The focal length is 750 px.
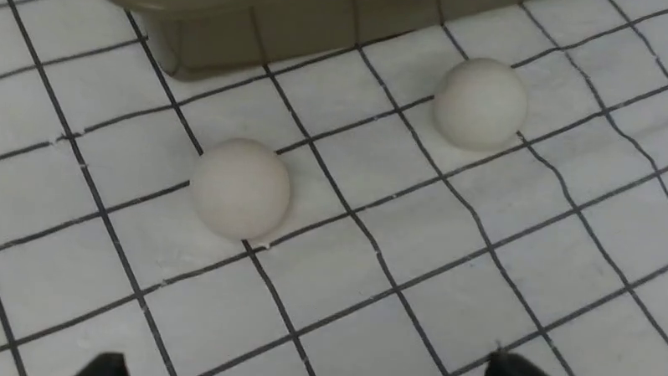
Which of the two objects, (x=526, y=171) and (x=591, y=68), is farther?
(x=591, y=68)

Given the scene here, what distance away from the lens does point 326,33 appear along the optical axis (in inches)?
13.71

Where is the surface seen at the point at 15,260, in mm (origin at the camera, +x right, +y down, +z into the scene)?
(-124, 28, 289)

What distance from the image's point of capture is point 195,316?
0.953 ft

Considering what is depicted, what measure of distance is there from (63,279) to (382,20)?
0.605 feet

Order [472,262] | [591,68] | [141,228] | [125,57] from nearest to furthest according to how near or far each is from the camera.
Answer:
[141,228]
[472,262]
[125,57]
[591,68]

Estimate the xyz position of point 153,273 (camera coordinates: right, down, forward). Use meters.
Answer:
(-0.072, 0.034, 0.296)

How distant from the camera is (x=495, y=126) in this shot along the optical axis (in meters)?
0.339

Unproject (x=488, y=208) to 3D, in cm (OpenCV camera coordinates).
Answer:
(6.9, 1.0, 34.2)

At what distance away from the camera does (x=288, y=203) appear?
30.6 centimetres

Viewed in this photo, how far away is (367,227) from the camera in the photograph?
326 millimetres

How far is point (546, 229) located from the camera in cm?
34.2

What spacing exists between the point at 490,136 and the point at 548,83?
65 millimetres

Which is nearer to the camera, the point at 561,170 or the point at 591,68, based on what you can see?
the point at 561,170

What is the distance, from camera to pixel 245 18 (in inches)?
11.89

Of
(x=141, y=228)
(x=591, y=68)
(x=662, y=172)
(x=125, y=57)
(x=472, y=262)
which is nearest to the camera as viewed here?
(x=141, y=228)

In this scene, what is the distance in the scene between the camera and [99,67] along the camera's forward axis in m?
0.343

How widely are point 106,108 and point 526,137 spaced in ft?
0.644

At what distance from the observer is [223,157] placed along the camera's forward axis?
11.47 inches

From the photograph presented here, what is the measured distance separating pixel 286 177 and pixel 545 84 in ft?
0.515

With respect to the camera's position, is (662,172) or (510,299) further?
(662,172)

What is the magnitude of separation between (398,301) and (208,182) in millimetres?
92

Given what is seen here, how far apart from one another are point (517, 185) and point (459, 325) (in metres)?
0.078
